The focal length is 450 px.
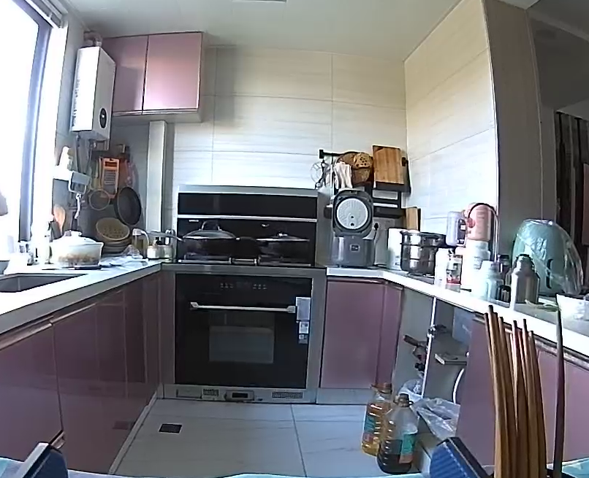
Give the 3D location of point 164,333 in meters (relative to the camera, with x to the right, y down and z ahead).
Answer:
(-0.703, 0.507, 2.344)

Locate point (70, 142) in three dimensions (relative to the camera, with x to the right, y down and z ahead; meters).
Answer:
(-1.208, -0.578, 2.249)

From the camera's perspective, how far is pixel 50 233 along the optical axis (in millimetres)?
2019

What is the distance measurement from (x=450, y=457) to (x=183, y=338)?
7.859 feet

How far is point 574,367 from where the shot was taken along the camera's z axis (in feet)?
2.778

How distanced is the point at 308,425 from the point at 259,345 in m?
0.524

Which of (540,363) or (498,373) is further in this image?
(540,363)

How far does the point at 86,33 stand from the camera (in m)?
2.345

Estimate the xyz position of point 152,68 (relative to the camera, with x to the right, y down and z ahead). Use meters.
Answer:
(-0.846, -1.096, 2.596)

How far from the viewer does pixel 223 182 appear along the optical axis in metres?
2.900

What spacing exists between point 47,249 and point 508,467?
2.149 meters

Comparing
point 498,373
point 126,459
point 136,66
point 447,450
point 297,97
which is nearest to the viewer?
point 447,450

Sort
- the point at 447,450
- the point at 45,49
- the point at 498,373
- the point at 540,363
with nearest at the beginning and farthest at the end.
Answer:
the point at 447,450, the point at 498,373, the point at 540,363, the point at 45,49

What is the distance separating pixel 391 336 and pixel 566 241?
109.8 cm

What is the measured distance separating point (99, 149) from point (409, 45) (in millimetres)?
2071

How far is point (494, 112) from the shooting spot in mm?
1826

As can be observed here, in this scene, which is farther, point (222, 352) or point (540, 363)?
point (222, 352)

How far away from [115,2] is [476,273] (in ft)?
7.401

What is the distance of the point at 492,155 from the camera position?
186.1 centimetres

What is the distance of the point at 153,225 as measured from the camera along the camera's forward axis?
2804 millimetres

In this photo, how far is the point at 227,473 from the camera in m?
1.598

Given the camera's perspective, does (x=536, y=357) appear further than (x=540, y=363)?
No

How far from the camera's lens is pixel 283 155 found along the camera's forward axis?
9.656 feet
